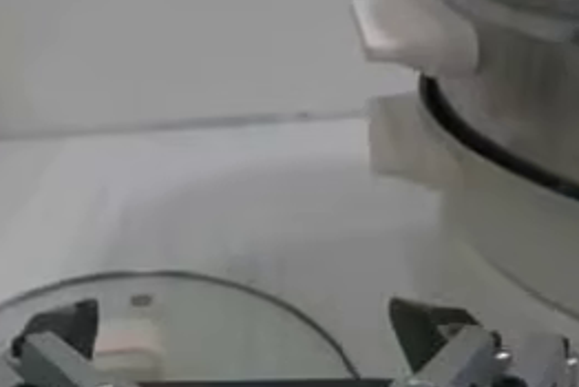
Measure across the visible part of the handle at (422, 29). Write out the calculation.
Physical size ~ 4.9 cm
Edges: (359, 29), (474, 29)
Apparent size = 474 - 359 = 115 px
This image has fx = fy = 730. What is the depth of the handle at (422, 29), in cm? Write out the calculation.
Depth = focal length * physical size / apparent size = 730 * 4.9 / 115 = 31.1 cm
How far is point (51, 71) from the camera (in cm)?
70.7
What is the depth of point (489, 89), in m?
0.29
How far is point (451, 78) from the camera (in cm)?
30.7
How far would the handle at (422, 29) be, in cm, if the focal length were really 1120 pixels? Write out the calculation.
Depth = focal length * physical size / apparent size = 1120 * 4.9 / 115 = 47.7 cm
